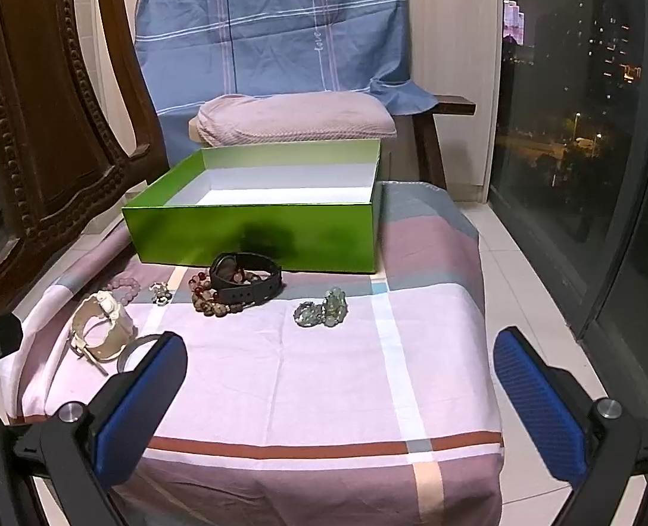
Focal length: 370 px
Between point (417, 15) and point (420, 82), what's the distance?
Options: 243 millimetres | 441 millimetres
243 millimetres
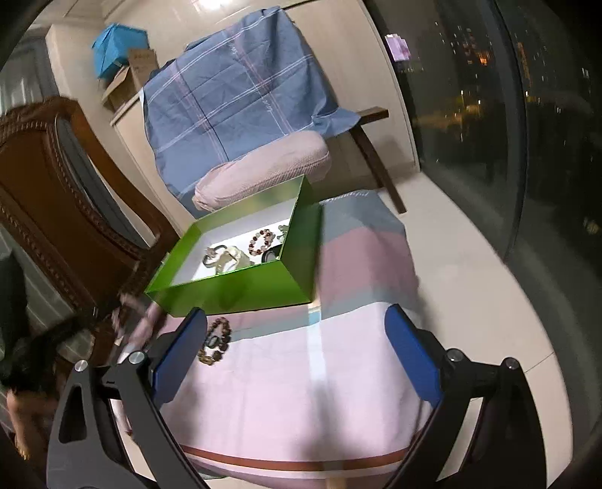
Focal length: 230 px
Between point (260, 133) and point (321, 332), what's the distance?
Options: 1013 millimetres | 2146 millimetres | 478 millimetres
1013 millimetres
